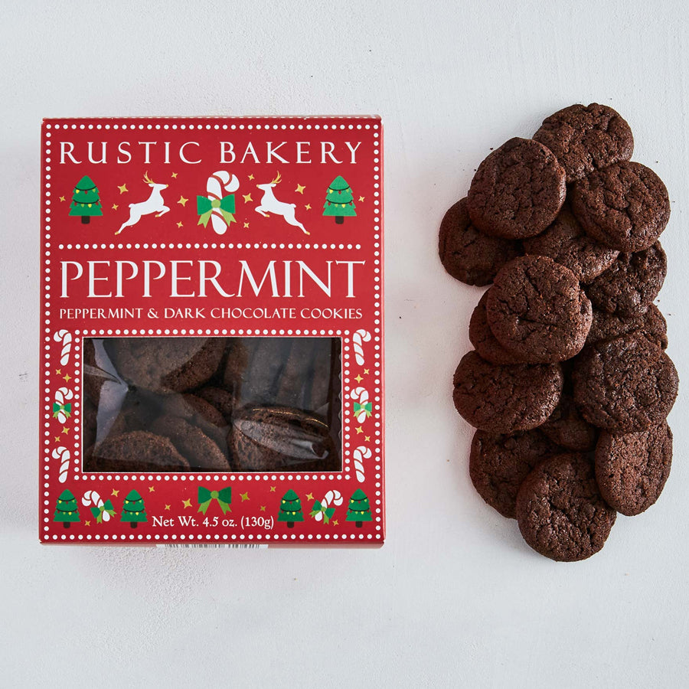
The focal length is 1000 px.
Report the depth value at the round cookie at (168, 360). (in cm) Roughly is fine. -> 35 cm
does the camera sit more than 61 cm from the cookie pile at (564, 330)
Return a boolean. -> false
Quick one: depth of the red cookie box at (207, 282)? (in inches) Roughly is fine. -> 13 in
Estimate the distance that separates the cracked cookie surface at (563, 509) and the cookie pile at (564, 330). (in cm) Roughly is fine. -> 7 cm
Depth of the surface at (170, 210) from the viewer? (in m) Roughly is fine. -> 0.34 m
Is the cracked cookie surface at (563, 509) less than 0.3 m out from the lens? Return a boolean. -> false
